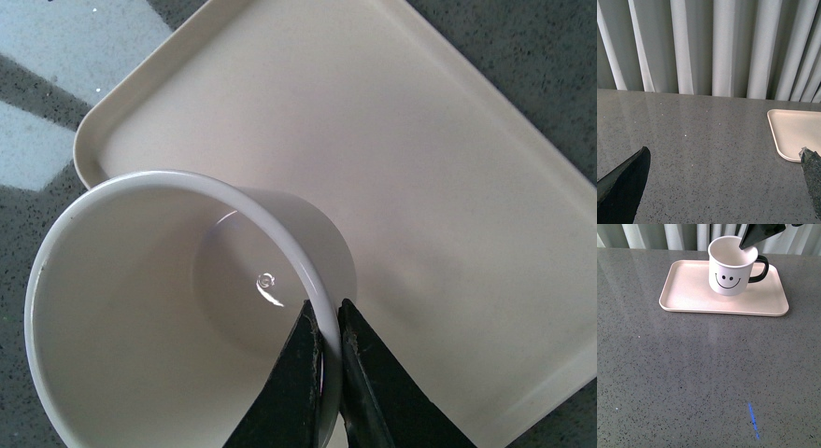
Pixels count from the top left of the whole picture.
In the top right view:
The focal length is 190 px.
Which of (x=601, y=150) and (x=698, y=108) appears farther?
(x=698, y=108)

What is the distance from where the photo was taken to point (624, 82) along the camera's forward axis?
712mm

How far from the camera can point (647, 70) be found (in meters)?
0.659

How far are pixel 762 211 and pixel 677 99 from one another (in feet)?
1.548

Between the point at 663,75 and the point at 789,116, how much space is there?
1.526ft

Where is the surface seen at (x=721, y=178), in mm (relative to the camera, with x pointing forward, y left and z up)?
(371, -25, -134)

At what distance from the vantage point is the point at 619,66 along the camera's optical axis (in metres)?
0.669

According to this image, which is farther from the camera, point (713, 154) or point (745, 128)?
point (745, 128)

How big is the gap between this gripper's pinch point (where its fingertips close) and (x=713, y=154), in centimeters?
33.9

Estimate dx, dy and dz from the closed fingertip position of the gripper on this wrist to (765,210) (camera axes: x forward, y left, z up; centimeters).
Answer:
(21.4, -8.9, -14.7)

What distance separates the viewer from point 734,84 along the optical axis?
2.251ft

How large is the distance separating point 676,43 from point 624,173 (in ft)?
1.922

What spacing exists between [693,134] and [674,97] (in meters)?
0.243

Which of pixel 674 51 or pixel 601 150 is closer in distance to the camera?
pixel 601 150

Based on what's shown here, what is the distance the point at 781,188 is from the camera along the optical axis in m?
0.355

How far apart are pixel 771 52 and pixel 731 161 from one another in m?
0.376

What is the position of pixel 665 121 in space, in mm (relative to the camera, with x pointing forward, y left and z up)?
(553, 130, -27)

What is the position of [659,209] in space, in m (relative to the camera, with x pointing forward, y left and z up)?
(0.312, 0.084, -0.167)

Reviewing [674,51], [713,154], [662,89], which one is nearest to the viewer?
[713,154]

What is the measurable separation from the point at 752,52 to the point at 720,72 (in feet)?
0.401

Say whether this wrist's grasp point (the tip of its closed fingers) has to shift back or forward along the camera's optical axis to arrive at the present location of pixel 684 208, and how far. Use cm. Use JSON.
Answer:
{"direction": "forward", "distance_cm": 21.4}

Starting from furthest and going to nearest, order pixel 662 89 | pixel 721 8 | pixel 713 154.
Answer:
pixel 662 89 → pixel 721 8 → pixel 713 154

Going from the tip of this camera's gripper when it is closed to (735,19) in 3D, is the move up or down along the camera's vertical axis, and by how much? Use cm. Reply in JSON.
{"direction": "up", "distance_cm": 29.0}

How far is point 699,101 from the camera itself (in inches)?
26.42

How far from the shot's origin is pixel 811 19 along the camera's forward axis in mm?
513

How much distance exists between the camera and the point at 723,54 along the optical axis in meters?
0.601

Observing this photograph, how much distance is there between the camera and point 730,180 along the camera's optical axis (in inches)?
14.54
